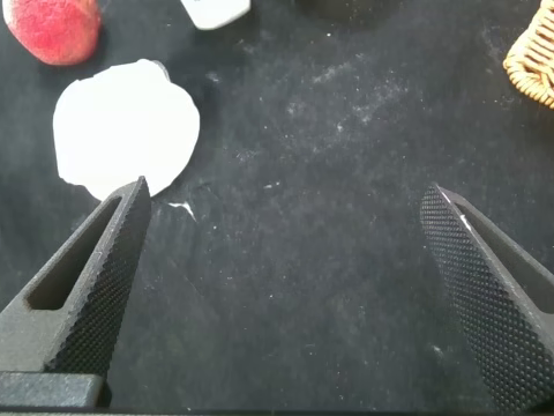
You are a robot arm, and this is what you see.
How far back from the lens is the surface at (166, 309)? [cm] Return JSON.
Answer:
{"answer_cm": 23.4}
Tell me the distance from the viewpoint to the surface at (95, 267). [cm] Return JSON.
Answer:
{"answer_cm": 8.6}
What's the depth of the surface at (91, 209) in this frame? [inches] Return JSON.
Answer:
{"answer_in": 10.7}
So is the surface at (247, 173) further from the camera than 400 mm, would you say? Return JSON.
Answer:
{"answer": false}
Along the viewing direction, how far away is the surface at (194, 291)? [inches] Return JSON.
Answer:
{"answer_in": 9.2}
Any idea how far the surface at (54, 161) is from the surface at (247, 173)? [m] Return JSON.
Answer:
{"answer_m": 0.169}
